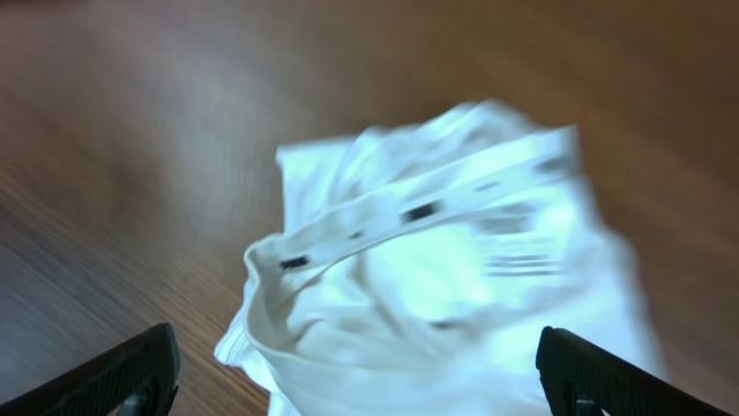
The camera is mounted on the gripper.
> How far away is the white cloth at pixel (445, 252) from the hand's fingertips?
Estimated at 4.6 inches.
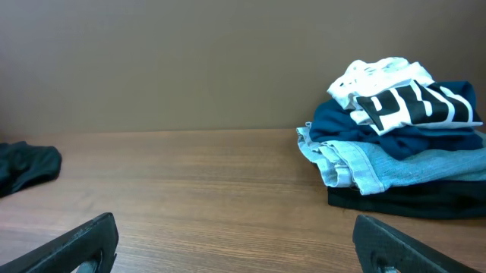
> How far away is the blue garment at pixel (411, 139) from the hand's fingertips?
Estimated at 13.6 inches.
